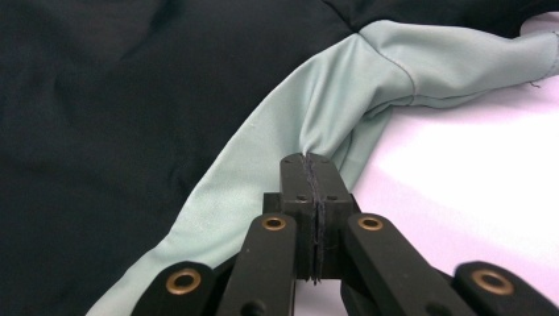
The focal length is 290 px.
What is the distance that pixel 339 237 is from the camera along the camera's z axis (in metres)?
0.077

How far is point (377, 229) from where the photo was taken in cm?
6.8

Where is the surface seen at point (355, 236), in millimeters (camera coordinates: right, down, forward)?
(18, 18, 66)

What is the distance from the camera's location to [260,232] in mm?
67

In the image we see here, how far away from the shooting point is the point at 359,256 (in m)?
0.063

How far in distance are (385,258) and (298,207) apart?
2.7 centimetres

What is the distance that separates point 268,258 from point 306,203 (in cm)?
2.3

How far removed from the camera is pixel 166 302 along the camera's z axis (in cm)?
5.0

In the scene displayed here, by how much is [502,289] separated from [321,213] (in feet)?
0.133

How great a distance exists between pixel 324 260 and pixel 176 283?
0.131 feet

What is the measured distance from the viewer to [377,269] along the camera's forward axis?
55mm

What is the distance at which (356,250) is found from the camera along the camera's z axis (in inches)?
2.53

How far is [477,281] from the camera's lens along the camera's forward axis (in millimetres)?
54

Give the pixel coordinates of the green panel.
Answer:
[342, 112]

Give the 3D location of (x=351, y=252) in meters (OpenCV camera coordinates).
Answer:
(0.017, 0.022, 0.067)
